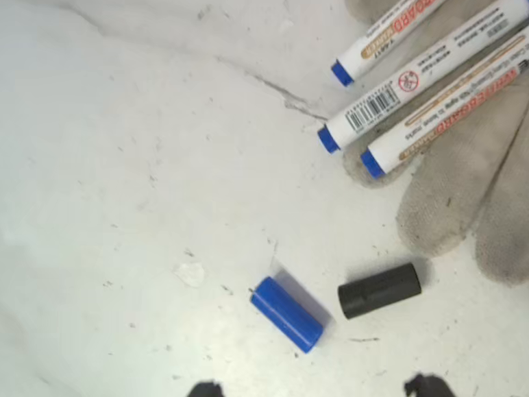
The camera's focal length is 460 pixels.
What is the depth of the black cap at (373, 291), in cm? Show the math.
Real size ≈ 3.4 cm
Edges: (340, 303), (418, 277)
Size in the image = sqrt((418 - 340)^2 + (303 - 277)^2) = 82 px
Distance from the camera = focal length * real size / size in the image = 460 * 3.4 / 82 = 19.1 cm
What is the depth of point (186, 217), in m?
0.242
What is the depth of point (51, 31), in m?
0.297
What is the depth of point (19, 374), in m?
0.254
